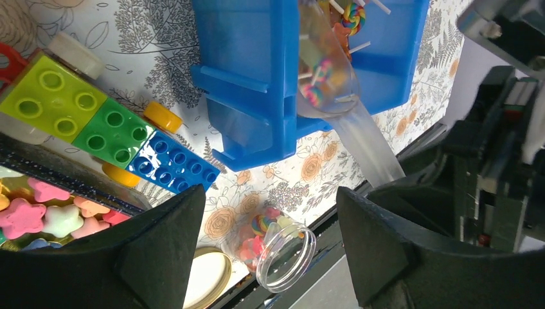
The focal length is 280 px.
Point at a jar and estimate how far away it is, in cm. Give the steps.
Pixel: (273, 244)
Edge pixels: (253, 273), (295, 221)
Apparent size = sqrt((295 - 253)**2 + (273 - 221)**2) = 67 px
Physical size ~ 7.3 cm
Depth = focal length * physical size / apparent size = 280 * 7.3 / 67 = 30.5 cm
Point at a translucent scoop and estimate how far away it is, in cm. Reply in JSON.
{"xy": [328, 96], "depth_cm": 19.1}
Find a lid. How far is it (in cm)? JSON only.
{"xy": [213, 265], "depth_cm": 32.0}
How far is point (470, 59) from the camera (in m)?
0.61
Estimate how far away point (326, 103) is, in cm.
19.3
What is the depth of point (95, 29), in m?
0.17
